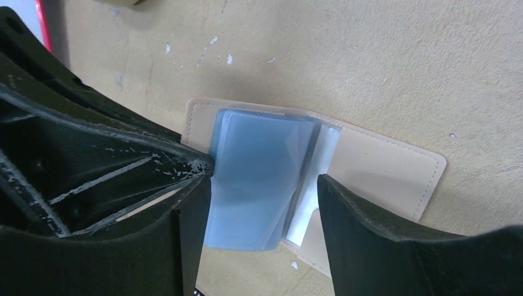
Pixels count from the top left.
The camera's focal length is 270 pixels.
- the holder at pixel column 382, row 160 left-right relation to gripper: Right.
- side offset the blue pockets at pixel column 259, row 179: Left by 0.3 centimetres.
- end effector to the blue pockets at pixel column 259, row 179 axial: 0.5 centimetres.
